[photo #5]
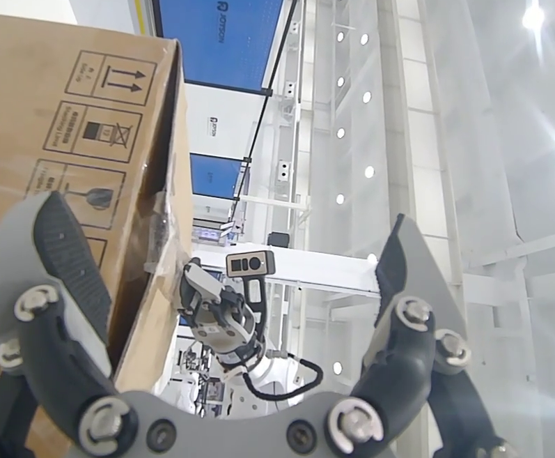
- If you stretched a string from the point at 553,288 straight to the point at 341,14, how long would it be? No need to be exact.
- 7.0 m
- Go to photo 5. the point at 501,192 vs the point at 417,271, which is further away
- the point at 501,192
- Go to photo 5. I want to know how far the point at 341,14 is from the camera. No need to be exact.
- 7.7 m
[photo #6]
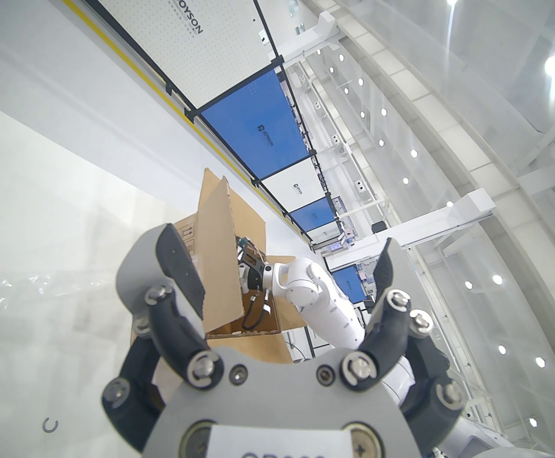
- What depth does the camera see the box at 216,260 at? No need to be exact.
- 0.3 m
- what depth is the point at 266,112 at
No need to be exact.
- 2.5 m
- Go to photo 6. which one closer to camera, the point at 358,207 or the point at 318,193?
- the point at 318,193
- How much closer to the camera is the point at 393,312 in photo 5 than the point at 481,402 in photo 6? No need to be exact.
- 5.1 m
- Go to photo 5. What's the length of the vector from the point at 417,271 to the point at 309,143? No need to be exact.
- 7.9 m
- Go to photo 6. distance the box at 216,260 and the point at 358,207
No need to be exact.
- 7.1 m
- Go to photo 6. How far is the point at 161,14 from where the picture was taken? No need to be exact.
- 1.5 m
